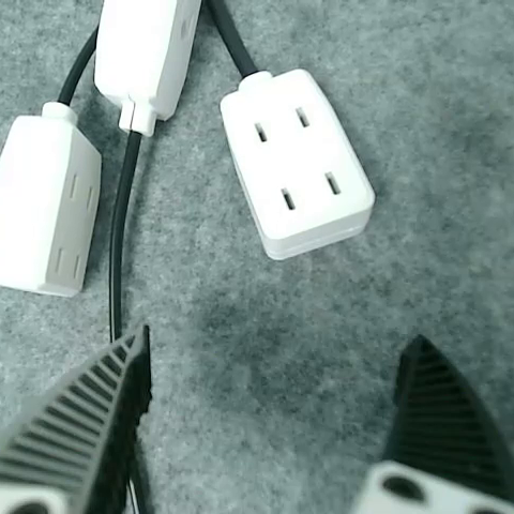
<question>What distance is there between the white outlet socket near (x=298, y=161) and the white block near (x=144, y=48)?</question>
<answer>That's roughly 0.052 metres.</answer>
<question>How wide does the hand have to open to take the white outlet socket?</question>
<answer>0.030 metres or so.</answer>
